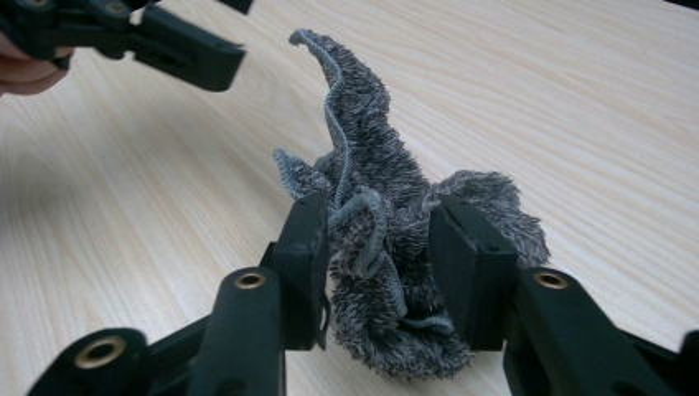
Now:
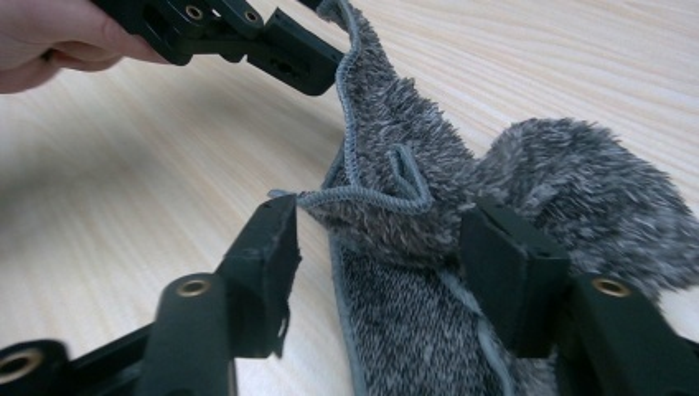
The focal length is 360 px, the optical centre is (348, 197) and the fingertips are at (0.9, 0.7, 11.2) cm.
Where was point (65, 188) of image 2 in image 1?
[39, 194]
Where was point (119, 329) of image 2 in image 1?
[68, 331]
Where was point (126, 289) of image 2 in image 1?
[81, 294]
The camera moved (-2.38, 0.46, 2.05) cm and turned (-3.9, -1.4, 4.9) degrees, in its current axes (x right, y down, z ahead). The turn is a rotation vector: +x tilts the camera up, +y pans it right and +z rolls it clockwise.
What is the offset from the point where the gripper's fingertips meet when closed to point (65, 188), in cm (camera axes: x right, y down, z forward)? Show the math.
In image 1: (39, 194)
Lens distortion: small
With the camera's turn undone = (39, 194) rotated by (3.9, 1.4, -4.9) degrees = (54, 195)
Parallax in x = 54 - 65 = -11 px
Pixels from centre = 54 - 348 = -294 px
Depth = (focal length * move right - pixels from centre * move ahead) / parallax = (360 * (-2.38) - (-294) * 2.05) / (-11) = (-856.8 - (-602.7)) / (-11) = -254.1 / (-11) = 23.1 cm
Right of the camera ≈ -18.4 cm
Down from the camera ≈ -0.6 cm
Offset = (right, down, depth) - fingertips = (-18.4, -0.6, 23.1) - (0.9, 0.7, 11.2) = (-19.3, -1.3, 11.9) cm
Between the fingers? no
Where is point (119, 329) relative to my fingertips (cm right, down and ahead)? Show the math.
In image 1: (68, 331)
Lens distortion: small
With the camera's turn undone = (68, 331) rotated by (3.9, 1.4, -4.9) degrees = (99, 324)
Parallax in x = 99 - 119 = -20 px
Pixels from centre = 99 - 348 = -249 px
Depth = (focal length * move right - pixels from centre * move ahead) / parallax = (360 * (-2.38) - (-249) * 2.05) / (-20) = (-856.8 - (-510.45)) / (-20) = -346.35 / (-20) = 17.3 cm
Right of the camera = (x - centre x) * depth / focal length = (119 - 348) * 17.3 / 360 = -11.0 cm
Down from the camera = (y - centre y) * depth / focal length = (329 - 197) * 17.3 / 360 = 6.3 cm
Offset = (right, down, depth) - fingertips = (-11.0, 6.3, 17.3) - (0.9, 0.7, 11.2) = (-11.9, 5.6, 6.1) cm
Between the fingers? no
